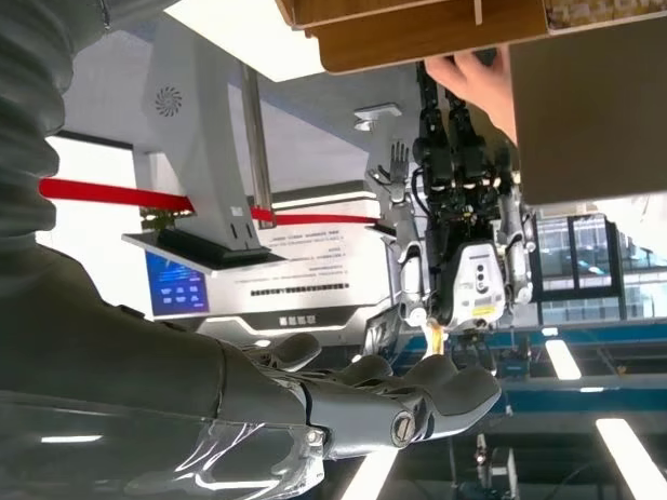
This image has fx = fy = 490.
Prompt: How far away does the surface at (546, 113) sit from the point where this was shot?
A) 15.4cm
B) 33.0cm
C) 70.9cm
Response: B

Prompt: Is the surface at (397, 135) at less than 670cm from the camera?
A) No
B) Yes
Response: B

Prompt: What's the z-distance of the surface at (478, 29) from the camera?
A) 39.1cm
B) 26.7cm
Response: B

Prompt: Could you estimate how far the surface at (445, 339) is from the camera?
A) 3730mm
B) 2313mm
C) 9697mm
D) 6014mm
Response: B

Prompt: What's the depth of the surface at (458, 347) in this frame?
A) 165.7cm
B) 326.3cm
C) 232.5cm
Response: C

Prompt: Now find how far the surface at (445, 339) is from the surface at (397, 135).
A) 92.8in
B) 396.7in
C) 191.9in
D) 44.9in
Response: A

